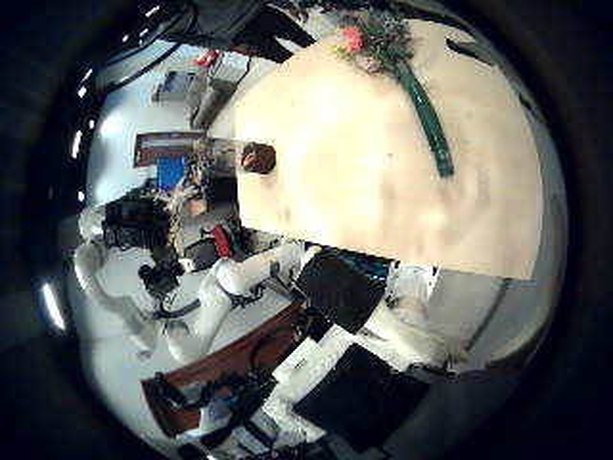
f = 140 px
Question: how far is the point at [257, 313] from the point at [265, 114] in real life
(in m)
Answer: 1.91 metres

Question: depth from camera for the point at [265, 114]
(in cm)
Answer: 52 centimetres

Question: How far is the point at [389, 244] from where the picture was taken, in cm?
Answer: 32 centimetres

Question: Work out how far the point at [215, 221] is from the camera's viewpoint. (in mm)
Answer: 2660 millimetres

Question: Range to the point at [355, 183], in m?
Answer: 0.35 metres

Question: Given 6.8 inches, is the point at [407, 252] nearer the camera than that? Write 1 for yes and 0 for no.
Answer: 0

